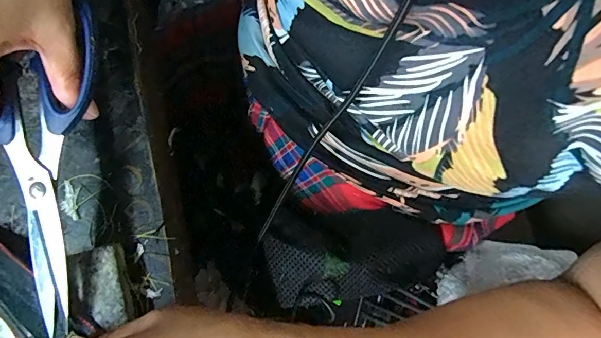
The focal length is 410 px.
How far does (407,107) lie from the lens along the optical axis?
0.239 metres

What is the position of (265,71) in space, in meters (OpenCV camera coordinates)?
(-0.032, -0.084, 0.342)

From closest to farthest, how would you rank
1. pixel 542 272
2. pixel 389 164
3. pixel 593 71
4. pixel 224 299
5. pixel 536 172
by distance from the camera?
1. pixel 593 71
2. pixel 536 172
3. pixel 389 164
4. pixel 542 272
5. pixel 224 299

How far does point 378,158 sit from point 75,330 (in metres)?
0.231

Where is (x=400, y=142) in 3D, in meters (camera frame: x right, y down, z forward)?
(0.059, -0.017, 0.255)

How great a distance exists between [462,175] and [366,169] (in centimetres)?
10.1

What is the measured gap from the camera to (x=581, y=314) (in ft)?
0.781

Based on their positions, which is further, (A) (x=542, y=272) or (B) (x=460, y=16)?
(A) (x=542, y=272)

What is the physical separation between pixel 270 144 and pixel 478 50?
0.228 m

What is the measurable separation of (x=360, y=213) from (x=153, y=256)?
190mm

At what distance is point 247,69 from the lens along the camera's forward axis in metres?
0.356

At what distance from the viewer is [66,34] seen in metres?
0.200

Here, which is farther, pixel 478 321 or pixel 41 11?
pixel 478 321

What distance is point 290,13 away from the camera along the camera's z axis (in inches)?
10.98

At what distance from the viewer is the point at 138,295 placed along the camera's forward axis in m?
0.252

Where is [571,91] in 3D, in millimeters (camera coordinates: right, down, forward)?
(101, -30, 168)

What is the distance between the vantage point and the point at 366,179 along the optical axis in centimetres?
34.3

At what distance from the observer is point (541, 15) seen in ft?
0.570

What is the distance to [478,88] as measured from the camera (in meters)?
0.202

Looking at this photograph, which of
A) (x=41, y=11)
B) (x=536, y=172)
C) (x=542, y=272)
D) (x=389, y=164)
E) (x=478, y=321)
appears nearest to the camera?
(x=41, y=11)

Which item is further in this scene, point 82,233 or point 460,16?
point 82,233

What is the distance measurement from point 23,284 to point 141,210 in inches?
3.15

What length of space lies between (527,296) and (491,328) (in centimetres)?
3.6
